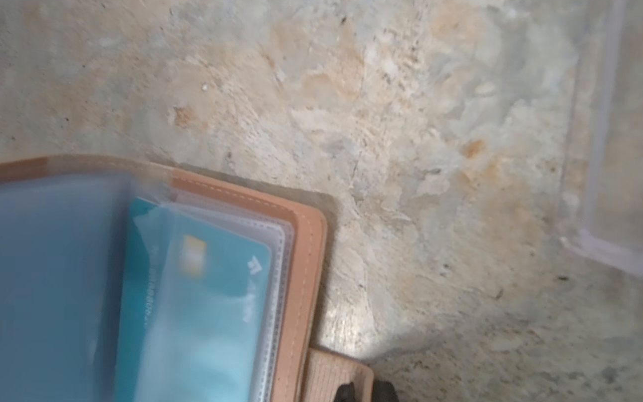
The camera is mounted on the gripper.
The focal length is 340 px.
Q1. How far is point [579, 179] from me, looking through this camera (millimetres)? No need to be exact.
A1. About 72 mm.

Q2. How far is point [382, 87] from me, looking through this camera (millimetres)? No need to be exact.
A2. About 93 mm.

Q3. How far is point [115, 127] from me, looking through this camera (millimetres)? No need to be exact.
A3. About 137 mm.

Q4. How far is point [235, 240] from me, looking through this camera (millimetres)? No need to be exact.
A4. About 112 mm.

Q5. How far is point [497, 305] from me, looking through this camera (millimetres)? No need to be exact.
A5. About 83 mm.

